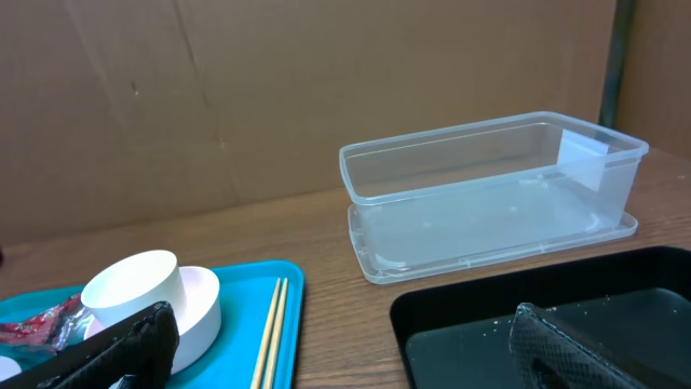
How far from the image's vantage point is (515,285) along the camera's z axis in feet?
1.023

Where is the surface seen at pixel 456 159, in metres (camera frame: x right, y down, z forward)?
(0.171, -0.051, 0.528)

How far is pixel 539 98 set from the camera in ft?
1.989

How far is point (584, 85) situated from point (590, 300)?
0.443m

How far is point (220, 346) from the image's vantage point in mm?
340

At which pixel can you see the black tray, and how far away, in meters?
[464, 352], 0.294 meters

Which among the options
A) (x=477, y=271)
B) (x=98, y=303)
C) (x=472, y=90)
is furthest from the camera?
(x=472, y=90)

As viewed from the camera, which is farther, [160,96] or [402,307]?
[160,96]

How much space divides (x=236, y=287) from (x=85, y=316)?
0.156 meters

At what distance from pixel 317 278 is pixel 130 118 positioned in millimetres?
413

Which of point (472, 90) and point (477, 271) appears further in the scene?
point (472, 90)

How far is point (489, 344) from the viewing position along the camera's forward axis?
0.973 ft

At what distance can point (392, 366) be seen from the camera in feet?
0.969

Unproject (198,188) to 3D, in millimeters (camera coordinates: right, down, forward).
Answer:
(-261, -9, 632)

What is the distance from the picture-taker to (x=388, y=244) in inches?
15.04

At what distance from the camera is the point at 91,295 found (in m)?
0.294

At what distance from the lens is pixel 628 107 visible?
62.1 cm

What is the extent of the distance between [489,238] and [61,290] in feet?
1.782
